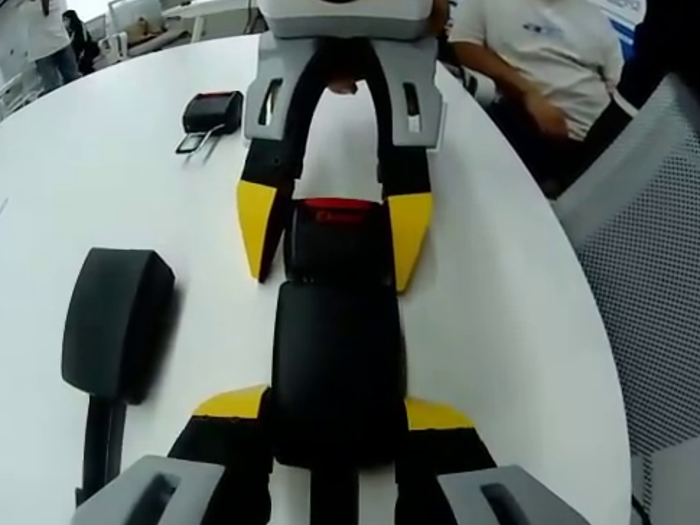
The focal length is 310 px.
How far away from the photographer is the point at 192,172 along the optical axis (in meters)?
0.202

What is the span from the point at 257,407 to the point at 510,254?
0.564ft

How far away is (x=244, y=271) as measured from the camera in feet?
0.517

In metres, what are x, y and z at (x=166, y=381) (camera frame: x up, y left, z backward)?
(-0.057, 0.085, -0.118)

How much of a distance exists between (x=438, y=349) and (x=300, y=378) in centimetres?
7.4

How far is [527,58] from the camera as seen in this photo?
1.909ft

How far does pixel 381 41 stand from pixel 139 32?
8.517 feet

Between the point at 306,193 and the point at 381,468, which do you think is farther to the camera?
the point at 306,193

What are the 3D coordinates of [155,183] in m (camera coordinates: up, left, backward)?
(0.059, 0.146, -0.192)

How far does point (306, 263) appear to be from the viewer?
14.2cm

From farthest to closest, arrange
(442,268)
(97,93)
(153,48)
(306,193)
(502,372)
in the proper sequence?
1. (153,48)
2. (97,93)
3. (306,193)
4. (442,268)
5. (502,372)

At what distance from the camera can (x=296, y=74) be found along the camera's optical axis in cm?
13.5

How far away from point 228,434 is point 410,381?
8.6 centimetres

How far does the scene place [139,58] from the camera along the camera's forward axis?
0.428 m

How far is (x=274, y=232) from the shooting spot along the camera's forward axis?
0.154 m

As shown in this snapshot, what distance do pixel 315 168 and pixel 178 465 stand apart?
198 mm

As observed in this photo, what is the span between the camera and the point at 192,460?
59mm

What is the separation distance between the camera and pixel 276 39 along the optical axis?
0.431 feet

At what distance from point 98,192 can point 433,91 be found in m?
0.254

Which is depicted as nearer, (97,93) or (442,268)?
(442,268)

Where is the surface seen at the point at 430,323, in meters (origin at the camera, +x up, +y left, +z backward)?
(-0.031, -0.041, -0.150)

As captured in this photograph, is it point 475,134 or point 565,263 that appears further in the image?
point 475,134

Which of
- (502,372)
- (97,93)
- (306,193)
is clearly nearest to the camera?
(502,372)
